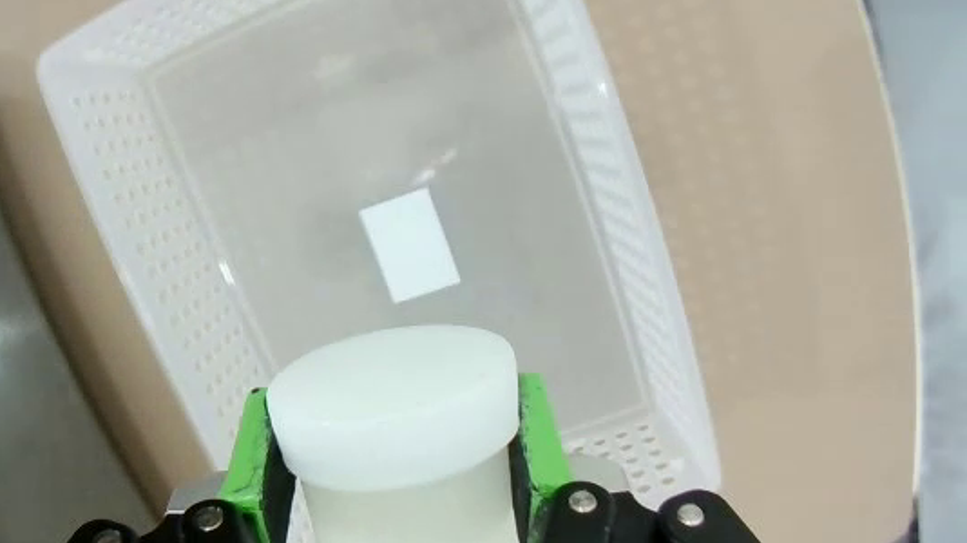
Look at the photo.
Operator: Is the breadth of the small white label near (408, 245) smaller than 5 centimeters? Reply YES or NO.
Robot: YES
